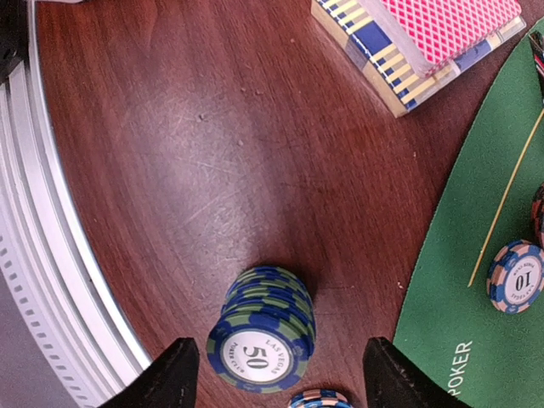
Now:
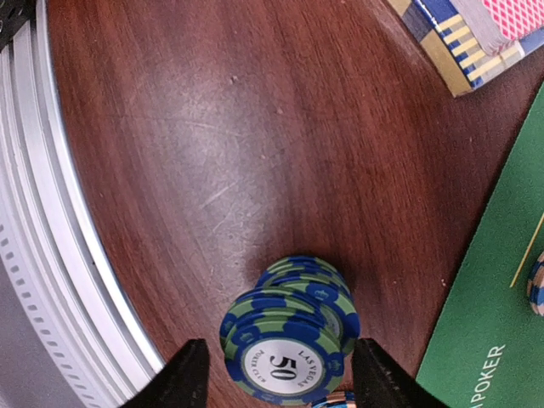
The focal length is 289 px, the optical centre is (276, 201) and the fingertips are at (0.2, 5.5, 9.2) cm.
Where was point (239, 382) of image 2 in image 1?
[222, 374]
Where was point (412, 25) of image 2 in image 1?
[353, 57]
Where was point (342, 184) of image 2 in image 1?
[297, 202]
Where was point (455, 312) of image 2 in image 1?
[414, 312]
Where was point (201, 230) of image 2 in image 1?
[181, 248]
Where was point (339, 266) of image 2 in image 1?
[300, 274]
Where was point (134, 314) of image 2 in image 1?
[129, 324]
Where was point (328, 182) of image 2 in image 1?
[285, 201]
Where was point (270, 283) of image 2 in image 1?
[237, 289]
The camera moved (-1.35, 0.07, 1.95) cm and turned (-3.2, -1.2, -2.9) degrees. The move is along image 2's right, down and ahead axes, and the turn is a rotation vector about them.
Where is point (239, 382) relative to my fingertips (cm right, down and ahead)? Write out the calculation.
In image 1: (222, 374)
Lens distortion: significant, but it mostly cancels in the depth
With the camera's turn undone = (222, 374) rotated by (3.2, 1.2, 2.9) degrees = (222, 349)
Disparity in y = 349 − 382 = -33 px
Pixels from centre = 349 − 201 = 148 px
Depth = (focal length × move down − pixels from centre × move ahead) ÷ disparity = (289 × 0.07 − 148 × 1.95) ÷ (-33) = (20.23 − 288.6) ÷ (-33) = -268.37 ÷ (-33) = 8.1 cm
Right of the camera ≈ -1.2 cm
Down from the camera ≈ 5.9 cm
Offset = (right, down, depth) − fingertips = (-1.2, 5.9, 8.1) − (0.2, 5.5, 9.2) = (-1.4, 0.4, -1.1) cm
Between the fingers? yes
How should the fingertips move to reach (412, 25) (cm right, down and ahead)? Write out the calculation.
In image 1: (353, 57)
Lens distortion: too large to triangulate
Estimated depth ≈ 9.0 cm
Right of the camera ≈ 5.4 cm
Down from the camera ≈ -6.9 cm
Offset = (right, down, depth) − fingertips = (5.4, -6.9, 9.0) − (0.2, 5.5, 9.2) = (5.2, -12.4, -0.2) cm
Between the fingers? no
